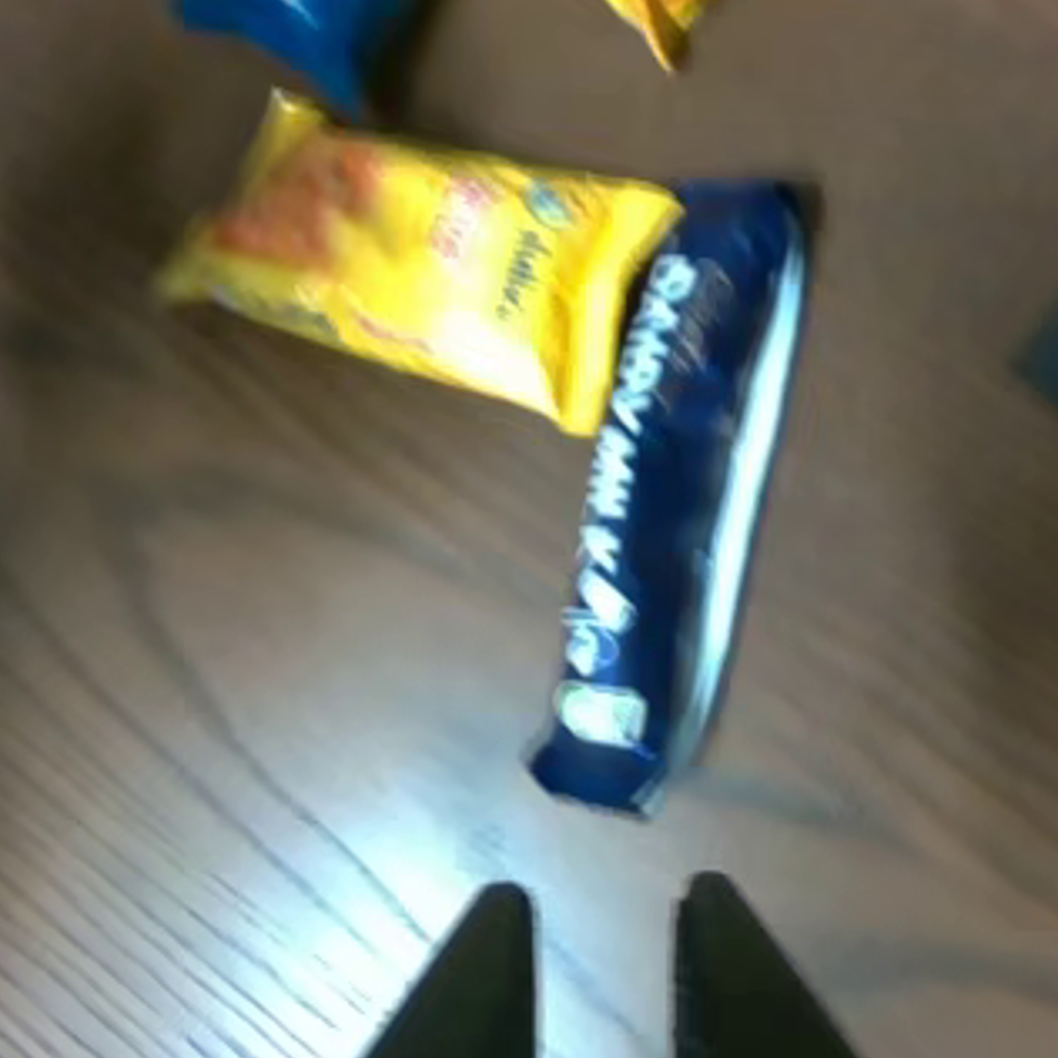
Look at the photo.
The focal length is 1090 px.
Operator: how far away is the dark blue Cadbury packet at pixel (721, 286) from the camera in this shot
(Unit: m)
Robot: The camera is 0.24m from the dark blue Cadbury packet at pixel (721, 286).
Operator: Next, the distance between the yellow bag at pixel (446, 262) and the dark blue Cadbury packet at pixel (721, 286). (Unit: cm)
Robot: Estimated: 6cm.
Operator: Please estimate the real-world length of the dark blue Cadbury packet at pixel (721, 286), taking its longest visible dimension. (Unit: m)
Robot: It's about 0.14m long.
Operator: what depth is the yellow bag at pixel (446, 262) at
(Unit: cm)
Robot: The depth is 25cm.
